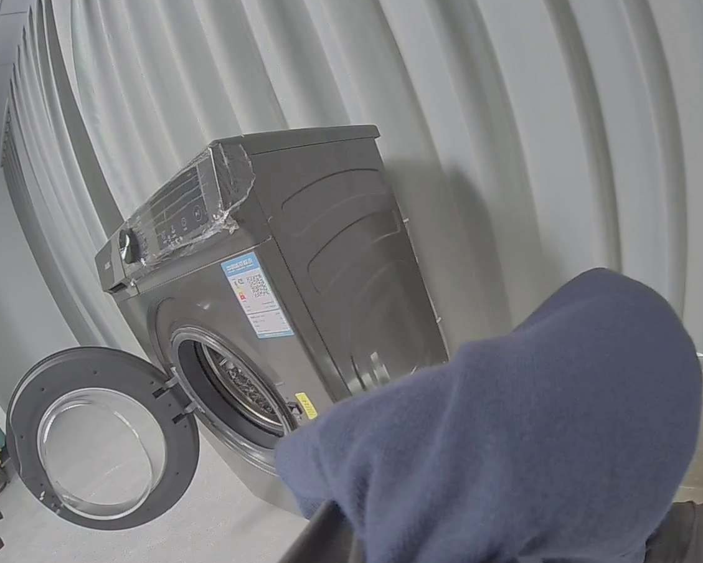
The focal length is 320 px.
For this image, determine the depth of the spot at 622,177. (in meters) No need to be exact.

Approx. 0.56 meters.

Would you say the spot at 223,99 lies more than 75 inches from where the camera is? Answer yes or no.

No.

